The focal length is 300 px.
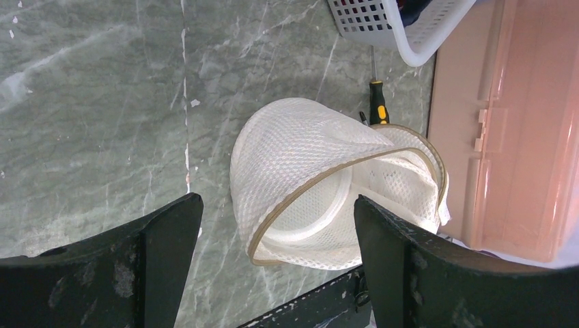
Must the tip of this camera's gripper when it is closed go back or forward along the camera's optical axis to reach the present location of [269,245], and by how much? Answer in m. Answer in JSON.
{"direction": "forward", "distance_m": 0.079}

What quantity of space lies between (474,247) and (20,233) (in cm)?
60.3

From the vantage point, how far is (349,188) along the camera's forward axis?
1.223ft

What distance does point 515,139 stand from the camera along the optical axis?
0.448 metres

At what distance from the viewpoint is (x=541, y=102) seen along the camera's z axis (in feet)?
1.388

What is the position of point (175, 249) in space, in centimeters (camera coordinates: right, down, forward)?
(-4.5, 3.3, 11.6)

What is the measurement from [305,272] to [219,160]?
21.0 centimetres

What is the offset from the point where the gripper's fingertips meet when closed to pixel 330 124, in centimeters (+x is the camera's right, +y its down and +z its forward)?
(4.1, -5.2, 9.8)

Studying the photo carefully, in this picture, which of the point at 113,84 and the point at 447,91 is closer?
the point at 113,84

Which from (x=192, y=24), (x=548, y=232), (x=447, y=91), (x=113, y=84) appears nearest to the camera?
(x=113, y=84)

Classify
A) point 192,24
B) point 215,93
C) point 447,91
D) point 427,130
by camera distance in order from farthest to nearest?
point 427,130, point 447,91, point 215,93, point 192,24

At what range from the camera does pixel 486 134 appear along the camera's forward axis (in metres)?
0.462

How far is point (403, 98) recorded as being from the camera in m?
0.494

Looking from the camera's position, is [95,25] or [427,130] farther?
[427,130]

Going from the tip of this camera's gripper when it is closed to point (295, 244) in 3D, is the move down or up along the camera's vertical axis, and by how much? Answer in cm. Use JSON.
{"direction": "down", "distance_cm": 7.2}

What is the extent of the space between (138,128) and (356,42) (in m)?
0.298

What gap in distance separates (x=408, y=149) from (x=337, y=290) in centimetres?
30.0

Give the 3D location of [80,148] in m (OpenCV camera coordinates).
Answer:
(-0.156, -0.013, 0.218)

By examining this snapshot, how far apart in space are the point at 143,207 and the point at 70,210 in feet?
0.168

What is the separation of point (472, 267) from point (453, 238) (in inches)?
21.98

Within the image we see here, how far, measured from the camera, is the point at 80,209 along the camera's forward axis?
225 mm

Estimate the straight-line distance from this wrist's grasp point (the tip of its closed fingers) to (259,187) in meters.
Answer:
0.056

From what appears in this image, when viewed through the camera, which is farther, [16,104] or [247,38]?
[247,38]

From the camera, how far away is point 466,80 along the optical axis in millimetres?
486

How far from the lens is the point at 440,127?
53.4cm

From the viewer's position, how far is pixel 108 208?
23.7 cm

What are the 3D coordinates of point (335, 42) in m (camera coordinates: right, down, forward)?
(0.059, -0.155, 0.370)
